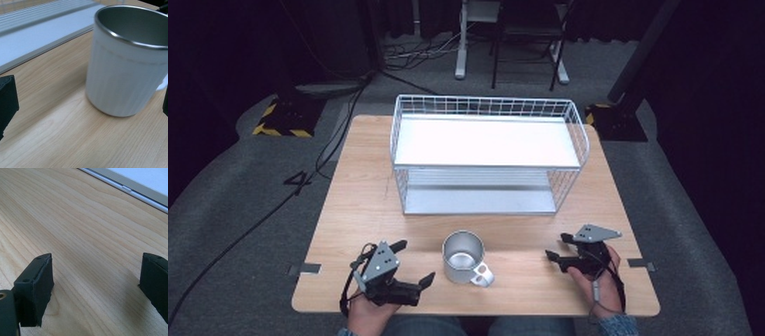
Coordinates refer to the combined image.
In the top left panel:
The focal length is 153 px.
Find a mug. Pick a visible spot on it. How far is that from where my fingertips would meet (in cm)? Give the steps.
Where the fingertips would meet: at (93, 86), depth ≈ 11.2 cm
Mug: at (127, 77), depth ≈ 14.0 cm
Ahead = object depth - fingertip depth = 14.0 - 11.2 = 2.8 cm
Right of the fingertips ≈ 3.4 cm
Down from the fingertips ≈ -0.8 cm
Distance = √(ahead² + right² + down²) = √(2.8² + 3.4² + (-0.8)²) = 4.5 cm
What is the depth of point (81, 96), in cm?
20.8
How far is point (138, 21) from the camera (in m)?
0.180
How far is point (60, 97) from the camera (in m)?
0.203
